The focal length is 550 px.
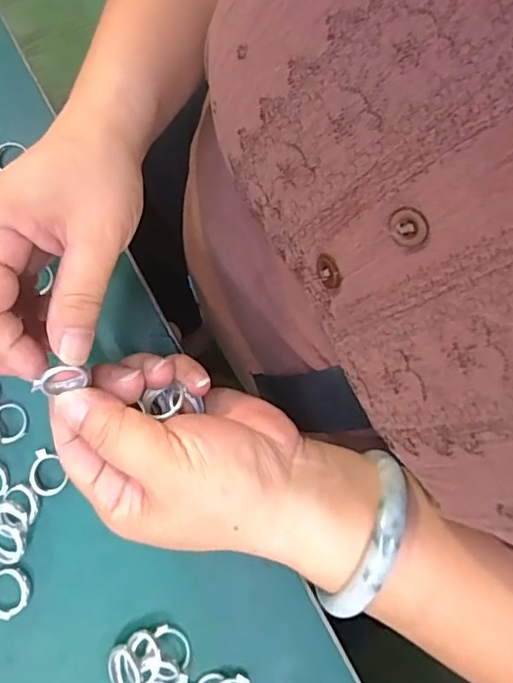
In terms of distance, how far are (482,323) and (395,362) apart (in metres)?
0.036

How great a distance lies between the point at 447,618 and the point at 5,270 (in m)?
0.216

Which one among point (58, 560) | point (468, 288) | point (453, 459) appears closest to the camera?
point (468, 288)

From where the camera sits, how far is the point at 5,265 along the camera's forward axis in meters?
0.199

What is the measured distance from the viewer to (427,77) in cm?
16.0

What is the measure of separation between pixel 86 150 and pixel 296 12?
0.318ft

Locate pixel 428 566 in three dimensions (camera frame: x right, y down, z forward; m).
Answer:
(0.064, 0.083, 0.246)

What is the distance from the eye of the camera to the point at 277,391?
32.3 cm

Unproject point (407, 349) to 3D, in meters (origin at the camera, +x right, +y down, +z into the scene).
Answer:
(0.049, 0.000, 0.198)

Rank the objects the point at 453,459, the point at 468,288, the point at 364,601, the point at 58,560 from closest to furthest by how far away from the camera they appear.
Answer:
1. the point at 468,288
2. the point at 453,459
3. the point at 364,601
4. the point at 58,560

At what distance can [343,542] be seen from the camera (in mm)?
237

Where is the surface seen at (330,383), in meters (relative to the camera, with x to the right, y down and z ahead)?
(0.035, 0.017, 0.295)

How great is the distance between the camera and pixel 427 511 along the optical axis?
9.94 inches

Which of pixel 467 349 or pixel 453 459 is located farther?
pixel 453 459

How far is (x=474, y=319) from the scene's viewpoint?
0.585 ft

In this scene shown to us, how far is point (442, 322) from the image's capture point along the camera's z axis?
0.186 m

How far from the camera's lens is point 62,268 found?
0.689 feet

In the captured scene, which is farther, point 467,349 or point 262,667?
point 262,667

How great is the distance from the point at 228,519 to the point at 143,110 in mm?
173

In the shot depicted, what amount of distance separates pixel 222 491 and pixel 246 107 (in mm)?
147

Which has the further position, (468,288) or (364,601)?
(364,601)

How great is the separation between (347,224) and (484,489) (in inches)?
3.82

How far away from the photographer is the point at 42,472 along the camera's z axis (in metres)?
0.292
